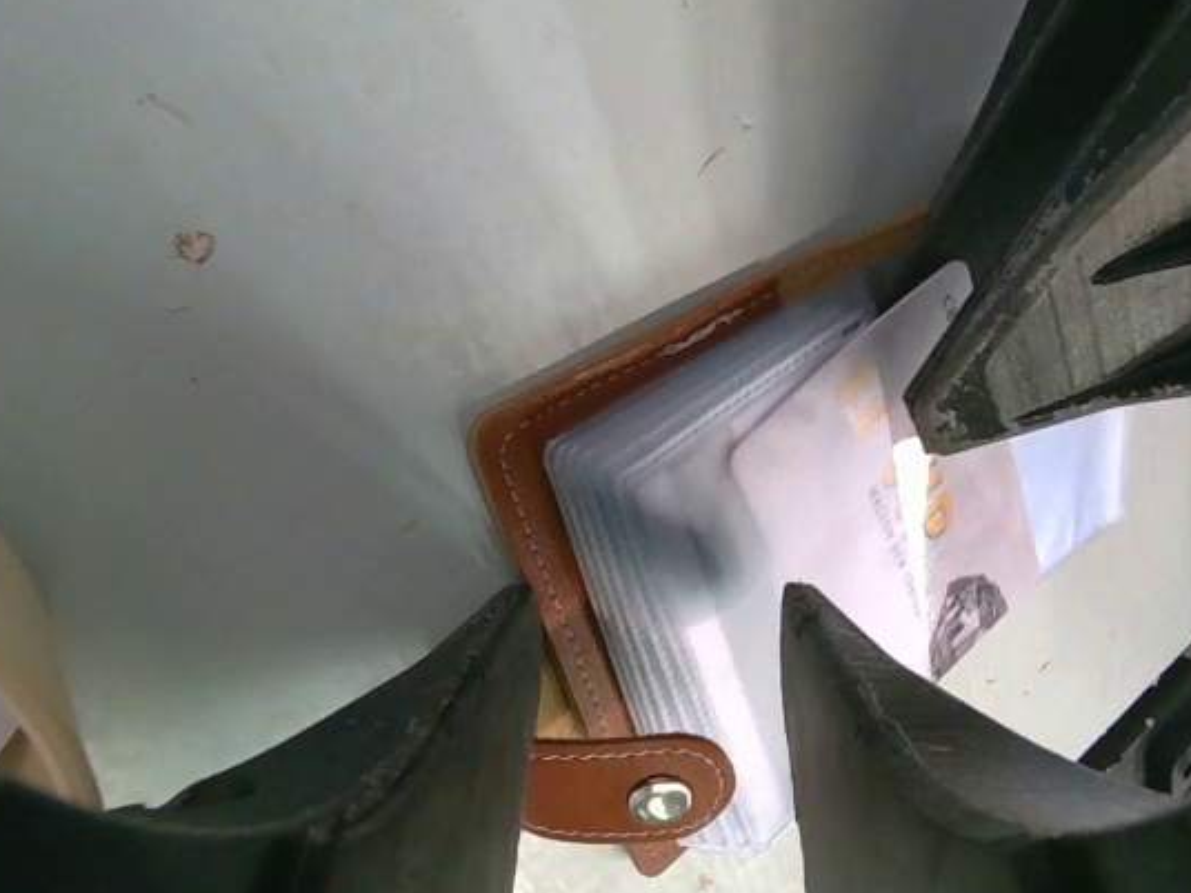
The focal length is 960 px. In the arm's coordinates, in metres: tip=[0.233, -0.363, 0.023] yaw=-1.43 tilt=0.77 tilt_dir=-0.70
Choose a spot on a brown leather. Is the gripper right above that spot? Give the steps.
Brown leather: pixel (581, 783)
Where the gripper would land: (657, 601)
Gap right in the picture: about -0.018 m
Gap up in the picture: about -0.024 m
Picture right, in the arm's axes = (cos(yaw), sin(yaw)) = (cos(-1.43), sin(-1.43)) = (0.140, -0.990)
Picture up, in the arm's axes = (-sin(yaw), cos(yaw)) = (0.990, 0.140)
Move = gap right * picture right + gap up * picture up = -0.018 * (0.140, -0.990) + (-0.024) * (0.990, 0.140) = (-0.026, 0.014) m
New position = tip + move = (0.233, -0.363) + (-0.026, 0.014) = (0.207, -0.349) m
Length of the move = sqrt((-0.026)^2 + 0.014^2) = 0.030 m
Lined up (within 0.02 m)? 0.030 >= 0.02, so no
